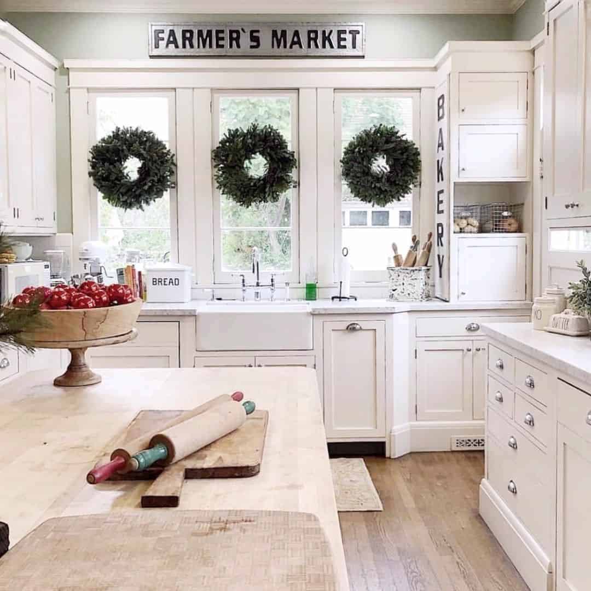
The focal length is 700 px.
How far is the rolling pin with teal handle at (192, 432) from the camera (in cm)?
131.8
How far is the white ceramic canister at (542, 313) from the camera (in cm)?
293.8
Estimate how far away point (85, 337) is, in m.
1.89
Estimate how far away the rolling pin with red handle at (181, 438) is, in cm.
123.4
